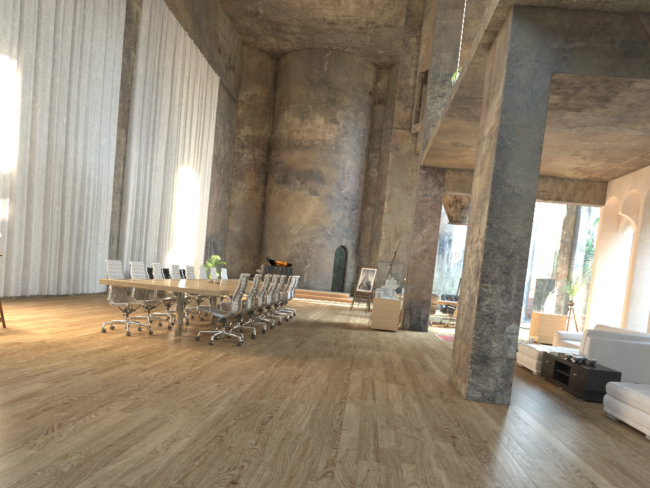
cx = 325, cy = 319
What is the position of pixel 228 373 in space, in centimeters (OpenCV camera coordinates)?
(-100, 56, 580)

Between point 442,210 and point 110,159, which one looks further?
point 442,210

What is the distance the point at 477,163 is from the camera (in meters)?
6.36

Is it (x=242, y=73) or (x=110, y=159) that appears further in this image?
(x=242, y=73)

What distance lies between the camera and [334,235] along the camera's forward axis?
1061 inches

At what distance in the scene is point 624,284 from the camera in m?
26.7

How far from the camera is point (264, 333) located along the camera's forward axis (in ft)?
31.6

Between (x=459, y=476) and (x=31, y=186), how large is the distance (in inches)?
429

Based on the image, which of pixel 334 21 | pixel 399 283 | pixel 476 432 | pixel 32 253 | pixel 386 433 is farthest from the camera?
pixel 399 283

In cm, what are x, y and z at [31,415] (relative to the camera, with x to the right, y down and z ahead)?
(-193, 63, 368)

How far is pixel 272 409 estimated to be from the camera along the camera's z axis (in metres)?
4.48

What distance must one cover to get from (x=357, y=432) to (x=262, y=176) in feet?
83.8

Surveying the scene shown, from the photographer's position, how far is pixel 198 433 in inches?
144

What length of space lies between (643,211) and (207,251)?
1754cm

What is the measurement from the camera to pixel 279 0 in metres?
21.8

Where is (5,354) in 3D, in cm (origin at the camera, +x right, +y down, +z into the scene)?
(-322, 35, 562)

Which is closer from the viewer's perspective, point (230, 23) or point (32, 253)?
point (32, 253)

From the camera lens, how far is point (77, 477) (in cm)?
275

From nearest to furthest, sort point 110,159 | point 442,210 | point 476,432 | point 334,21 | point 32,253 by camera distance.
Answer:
point 476,432 < point 32,253 < point 110,159 < point 334,21 < point 442,210

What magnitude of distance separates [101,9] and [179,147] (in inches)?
243

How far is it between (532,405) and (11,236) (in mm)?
9847

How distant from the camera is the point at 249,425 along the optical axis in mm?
3964

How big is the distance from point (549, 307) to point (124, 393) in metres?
28.9
